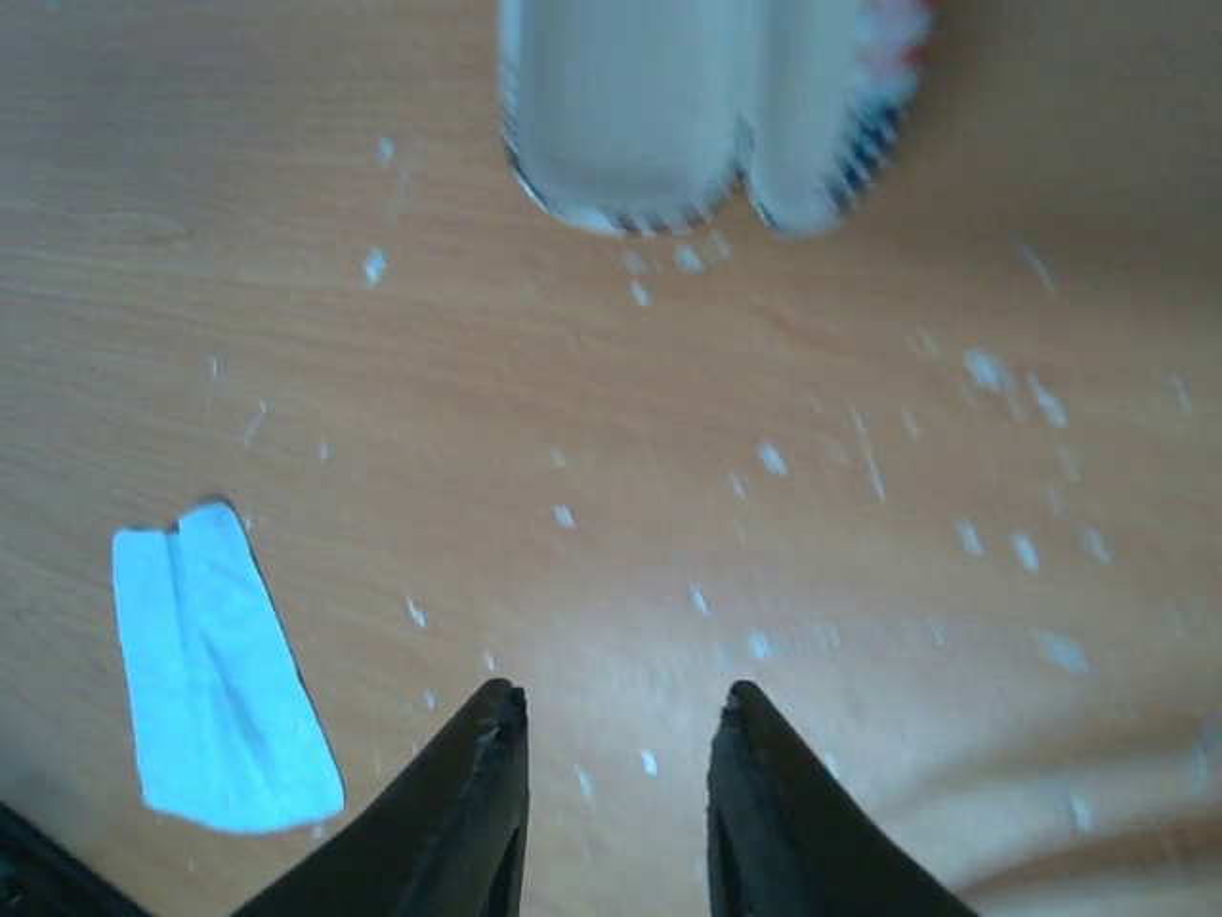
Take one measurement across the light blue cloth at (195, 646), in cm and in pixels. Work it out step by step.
Real span ≈ 13.5 cm
Opposite edges: (159, 531), (255, 831)
Span in pixels = sqrt((255 - 159)^2 + (831 - 531)^2) = 315 px
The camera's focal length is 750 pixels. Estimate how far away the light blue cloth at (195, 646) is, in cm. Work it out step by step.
Depth = focal length * real span / span in pixels = 750 * 13.5 / 315 = 32.1 cm
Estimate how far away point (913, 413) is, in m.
0.18
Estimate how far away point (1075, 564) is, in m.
0.17
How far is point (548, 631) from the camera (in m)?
0.24
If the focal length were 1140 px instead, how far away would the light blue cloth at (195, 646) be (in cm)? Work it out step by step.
Depth = focal length * real span / span in pixels = 1140 * 13.5 / 315 = 48.9 cm
